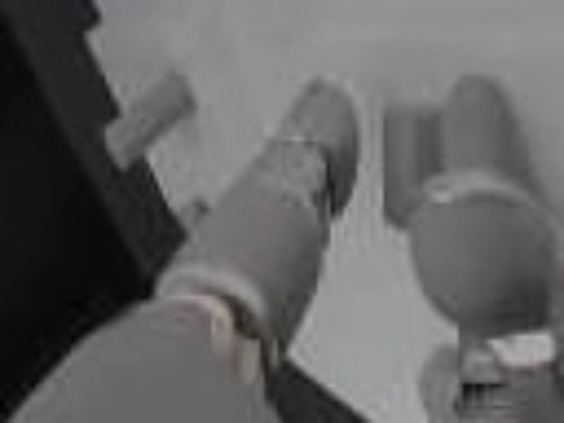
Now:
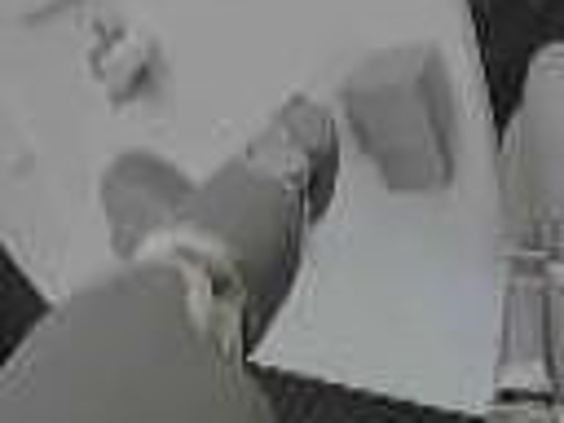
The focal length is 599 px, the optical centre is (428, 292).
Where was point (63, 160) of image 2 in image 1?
[369, 301]
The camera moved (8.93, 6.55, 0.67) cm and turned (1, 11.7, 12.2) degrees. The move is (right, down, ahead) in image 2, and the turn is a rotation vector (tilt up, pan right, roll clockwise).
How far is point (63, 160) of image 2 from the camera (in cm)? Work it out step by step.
Match in image 1: (369, 301)
Lens distortion: too large to triangulate
Estimated depth ≈ 23.7 cm
